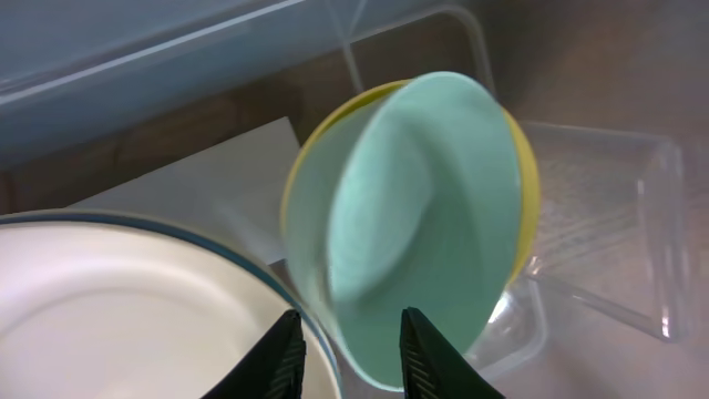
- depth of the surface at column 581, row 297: 0.26 meters
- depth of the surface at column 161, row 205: 0.18 meters
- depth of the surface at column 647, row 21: 0.22 meters
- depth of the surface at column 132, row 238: 0.13 meters
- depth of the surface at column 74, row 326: 0.17 meters
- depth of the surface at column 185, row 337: 0.18 meters
